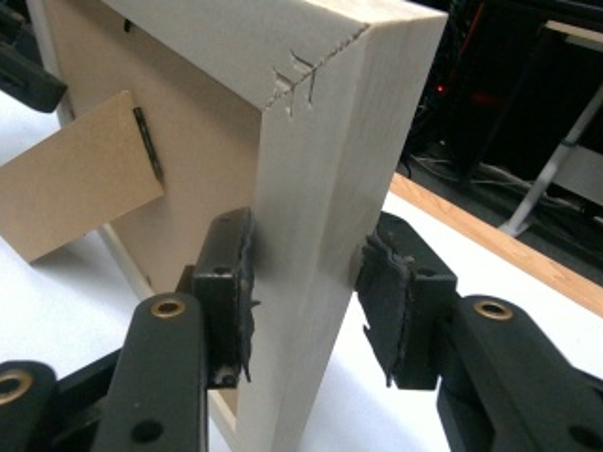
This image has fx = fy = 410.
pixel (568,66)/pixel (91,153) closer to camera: pixel (91,153)
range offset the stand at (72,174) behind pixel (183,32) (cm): 11.1
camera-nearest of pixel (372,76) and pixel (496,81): pixel (372,76)
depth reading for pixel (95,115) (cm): 19.2
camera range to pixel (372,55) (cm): 6.3
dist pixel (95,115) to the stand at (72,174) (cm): 3.9
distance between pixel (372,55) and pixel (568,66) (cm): 199.0
